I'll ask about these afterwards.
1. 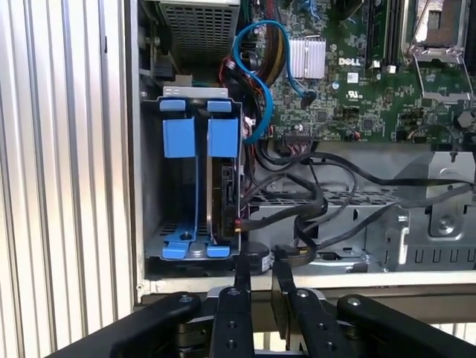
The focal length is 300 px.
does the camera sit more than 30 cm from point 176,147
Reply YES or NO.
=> NO
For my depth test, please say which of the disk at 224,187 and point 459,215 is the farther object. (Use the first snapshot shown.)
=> point 459,215
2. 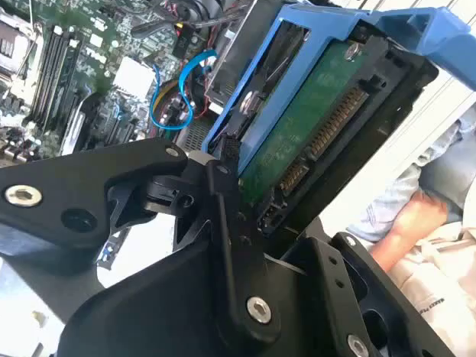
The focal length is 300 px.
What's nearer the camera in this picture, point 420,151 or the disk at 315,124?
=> disk at 315,124
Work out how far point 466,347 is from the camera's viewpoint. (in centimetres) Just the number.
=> 58.3
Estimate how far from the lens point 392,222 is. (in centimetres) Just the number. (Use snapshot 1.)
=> 23.9
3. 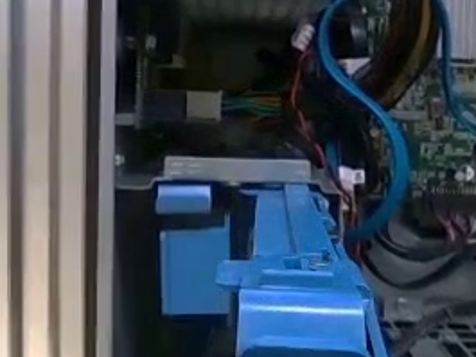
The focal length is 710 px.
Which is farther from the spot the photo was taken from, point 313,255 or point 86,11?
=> point 86,11
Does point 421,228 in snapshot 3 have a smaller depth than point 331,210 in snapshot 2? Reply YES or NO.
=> YES
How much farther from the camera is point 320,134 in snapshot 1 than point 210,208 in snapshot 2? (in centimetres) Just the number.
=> 25.5
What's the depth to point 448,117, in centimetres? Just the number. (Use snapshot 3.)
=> 34.7
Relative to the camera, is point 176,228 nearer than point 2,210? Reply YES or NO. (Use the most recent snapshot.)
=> YES
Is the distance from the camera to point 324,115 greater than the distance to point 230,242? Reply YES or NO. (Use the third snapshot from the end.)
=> YES
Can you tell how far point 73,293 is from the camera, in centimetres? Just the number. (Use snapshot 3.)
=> 38.2
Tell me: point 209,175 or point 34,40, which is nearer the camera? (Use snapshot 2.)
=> point 209,175
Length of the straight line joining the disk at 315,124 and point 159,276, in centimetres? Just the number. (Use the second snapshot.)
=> 6.8
